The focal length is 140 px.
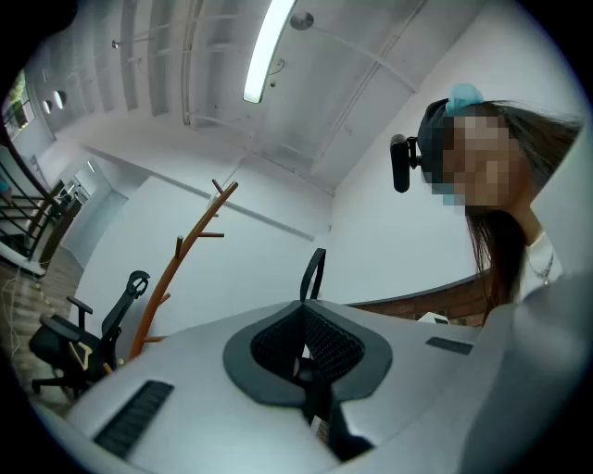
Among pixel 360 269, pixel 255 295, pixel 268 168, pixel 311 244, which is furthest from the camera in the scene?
pixel 268 168

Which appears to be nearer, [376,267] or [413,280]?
[413,280]

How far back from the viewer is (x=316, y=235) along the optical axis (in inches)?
63.47

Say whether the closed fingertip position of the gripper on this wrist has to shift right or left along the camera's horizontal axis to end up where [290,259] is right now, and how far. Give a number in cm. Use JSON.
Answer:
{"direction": "left", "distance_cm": 7.5}

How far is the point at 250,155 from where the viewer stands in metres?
1.81

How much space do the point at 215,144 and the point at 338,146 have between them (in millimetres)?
1756

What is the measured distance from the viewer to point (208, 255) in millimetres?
1127

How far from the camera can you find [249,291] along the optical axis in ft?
3.72

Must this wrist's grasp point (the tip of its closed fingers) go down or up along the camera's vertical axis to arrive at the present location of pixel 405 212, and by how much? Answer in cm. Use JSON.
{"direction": "up", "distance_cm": 20.3}

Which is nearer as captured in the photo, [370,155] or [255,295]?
[255,295]

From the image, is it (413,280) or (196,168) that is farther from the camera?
(196,168)

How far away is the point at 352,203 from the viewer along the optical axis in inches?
56.92

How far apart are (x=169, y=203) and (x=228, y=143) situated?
1287 mm

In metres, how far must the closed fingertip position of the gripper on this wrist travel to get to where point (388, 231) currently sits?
0.98

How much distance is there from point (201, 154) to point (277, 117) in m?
1.15

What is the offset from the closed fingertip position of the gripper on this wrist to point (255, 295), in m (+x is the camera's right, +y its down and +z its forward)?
(-0.371, 0.474, 1.023)

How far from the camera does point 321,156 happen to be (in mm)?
1715

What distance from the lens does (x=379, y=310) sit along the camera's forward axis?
75.6 centimetres

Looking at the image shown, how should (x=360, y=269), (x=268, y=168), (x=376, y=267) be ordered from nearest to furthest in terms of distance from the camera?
(x=376, y=267) → (x=360, y=269) → (x=268, y=168)

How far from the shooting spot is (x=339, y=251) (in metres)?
1.36

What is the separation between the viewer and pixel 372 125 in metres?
1.21

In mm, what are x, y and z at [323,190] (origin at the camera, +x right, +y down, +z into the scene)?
(396, -669, 1988)

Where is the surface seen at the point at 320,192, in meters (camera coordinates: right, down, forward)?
(0.336, -0.631, 1.966)

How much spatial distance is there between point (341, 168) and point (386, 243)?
1342 mm

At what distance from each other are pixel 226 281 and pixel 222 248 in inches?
12.24

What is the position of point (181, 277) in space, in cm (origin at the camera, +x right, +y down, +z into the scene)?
(-97.9, 35.6, 95.6)

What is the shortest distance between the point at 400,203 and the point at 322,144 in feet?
4.48
